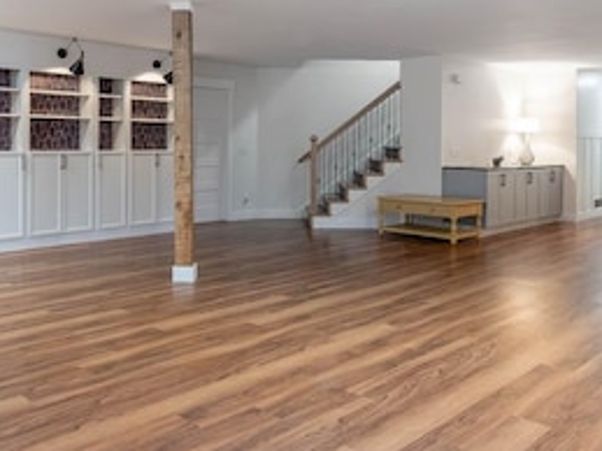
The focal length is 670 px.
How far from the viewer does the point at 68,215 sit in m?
7.80

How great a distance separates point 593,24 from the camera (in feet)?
21.3

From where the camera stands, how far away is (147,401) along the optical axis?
311cm

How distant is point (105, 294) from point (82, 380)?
6.42ft

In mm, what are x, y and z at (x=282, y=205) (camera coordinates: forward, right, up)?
(10589, -317, 361)

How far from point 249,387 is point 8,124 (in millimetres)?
5324

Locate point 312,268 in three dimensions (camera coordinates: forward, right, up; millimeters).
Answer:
(6410, 94, -373)

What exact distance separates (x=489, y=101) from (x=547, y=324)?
602 cm

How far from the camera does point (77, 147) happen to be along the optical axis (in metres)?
7.87

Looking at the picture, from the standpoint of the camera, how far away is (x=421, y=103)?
30.0 feet

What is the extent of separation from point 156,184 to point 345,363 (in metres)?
5.68

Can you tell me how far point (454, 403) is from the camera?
3.14m

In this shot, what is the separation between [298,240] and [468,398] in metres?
5.16

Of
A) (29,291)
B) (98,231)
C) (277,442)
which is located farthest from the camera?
(98,231)

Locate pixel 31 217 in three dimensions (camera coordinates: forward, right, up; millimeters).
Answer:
(7431, -3051, 120)

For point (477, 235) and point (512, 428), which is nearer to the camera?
point (512, 428)

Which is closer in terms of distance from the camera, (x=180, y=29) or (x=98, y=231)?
(x=180, y=29)

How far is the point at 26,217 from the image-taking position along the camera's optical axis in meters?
7.38

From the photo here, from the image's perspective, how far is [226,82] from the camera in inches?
379

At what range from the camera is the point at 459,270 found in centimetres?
643

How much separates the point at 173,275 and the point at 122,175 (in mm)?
2967

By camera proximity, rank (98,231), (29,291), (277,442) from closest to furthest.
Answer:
(277,442) < (29,291) < (98,231)
